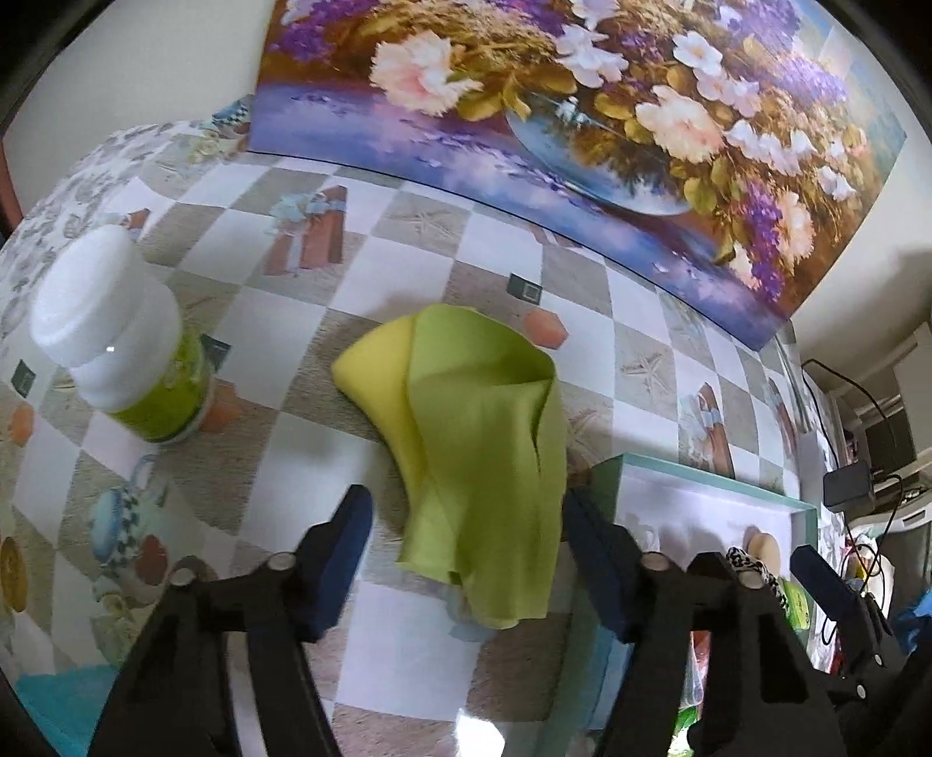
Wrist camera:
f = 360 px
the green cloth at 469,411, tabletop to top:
5.8 centimetres
